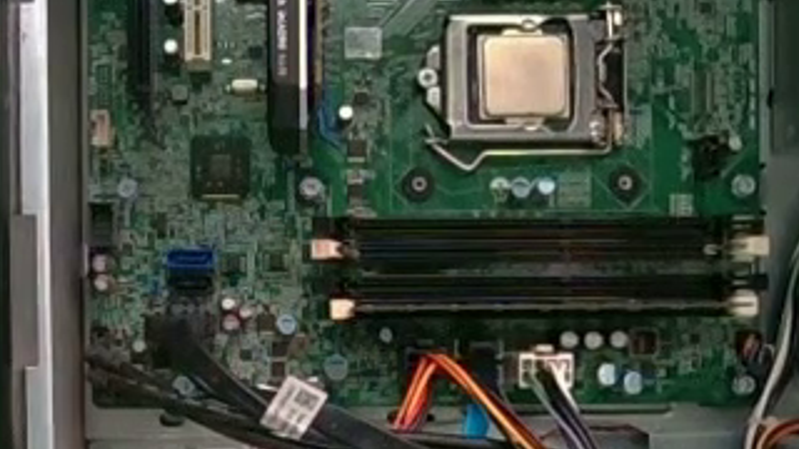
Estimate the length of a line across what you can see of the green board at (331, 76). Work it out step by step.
Physical size: about 24.1 cm
Endpoints: (91, 76), (757, 76)
Size in the image = 757 - 91 = 666 px
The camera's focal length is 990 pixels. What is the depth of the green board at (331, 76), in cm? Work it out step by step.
Distance = focal length * physical size / size in the image = 990 * 24.1 / 666 = 35.8 cm
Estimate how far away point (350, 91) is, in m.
0.355
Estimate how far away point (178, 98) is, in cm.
35.2
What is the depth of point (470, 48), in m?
0.352
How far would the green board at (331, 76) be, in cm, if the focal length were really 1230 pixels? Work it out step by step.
Distance = focal length * physical size / size in the image = 1230 * 24.1 / 666 = 44.5 cm
